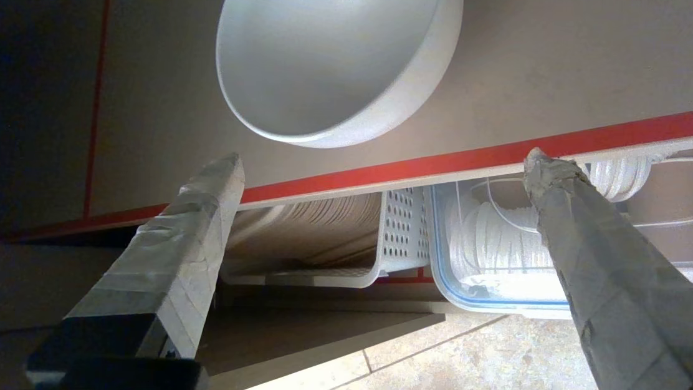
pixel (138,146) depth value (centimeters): 33.4
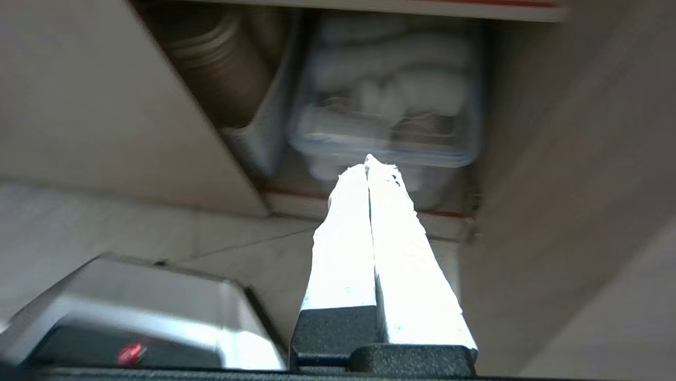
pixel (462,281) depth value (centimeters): 63.6
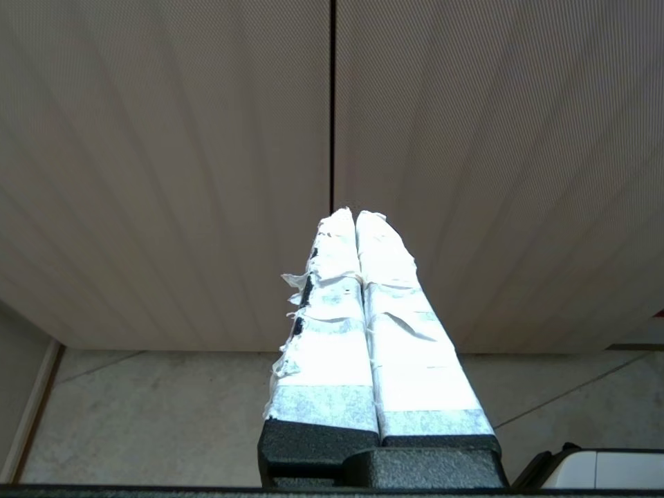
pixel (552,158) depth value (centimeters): 33.7
